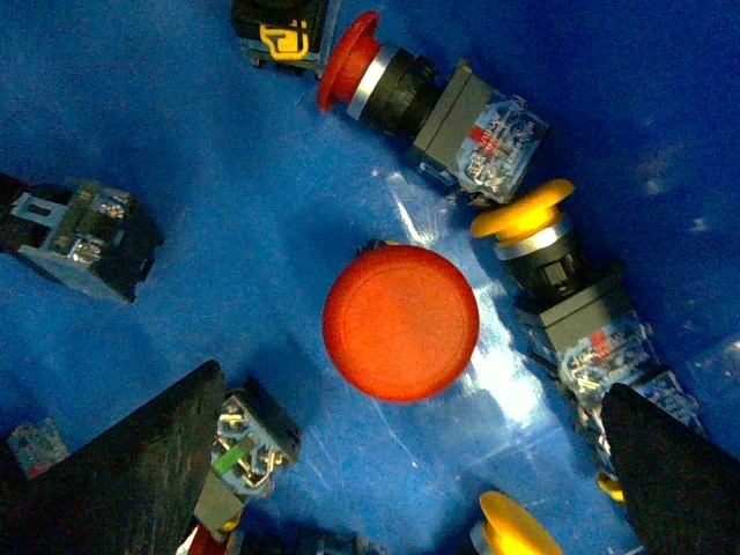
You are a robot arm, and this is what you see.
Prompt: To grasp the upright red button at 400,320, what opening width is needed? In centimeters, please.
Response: Something like 3.6 cm.

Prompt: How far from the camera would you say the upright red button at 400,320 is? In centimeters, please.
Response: Looks like 10.5 cm.

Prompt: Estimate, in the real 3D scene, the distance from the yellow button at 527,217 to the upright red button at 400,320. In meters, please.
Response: Around 0.068 m, point to point.

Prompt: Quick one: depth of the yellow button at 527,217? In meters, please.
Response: Close to 0.147 m.

